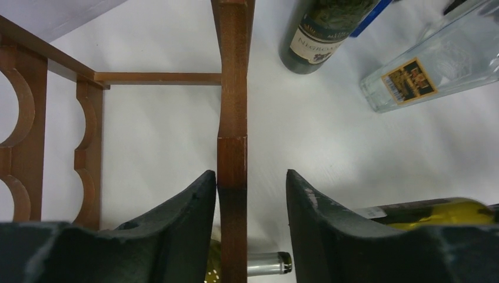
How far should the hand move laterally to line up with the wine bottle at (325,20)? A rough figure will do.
I'd say 0.07 m to the right.
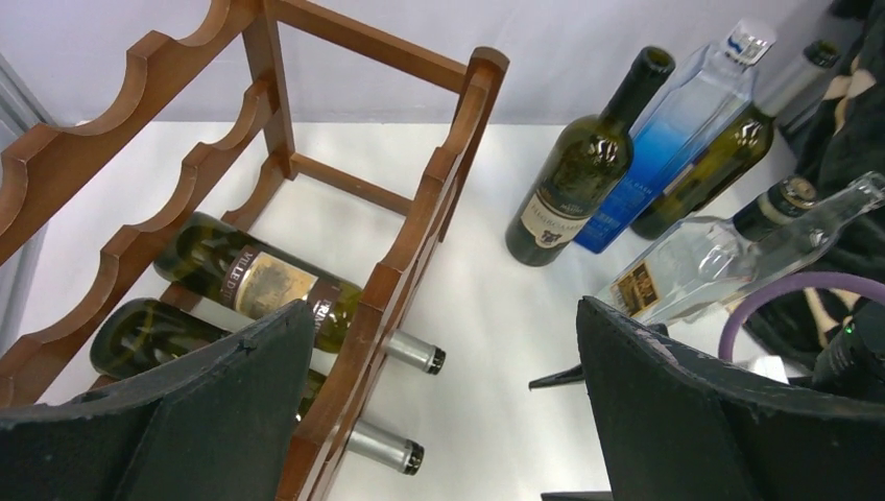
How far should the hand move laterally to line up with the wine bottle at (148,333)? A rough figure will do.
I'd say 0.25 m to the left.
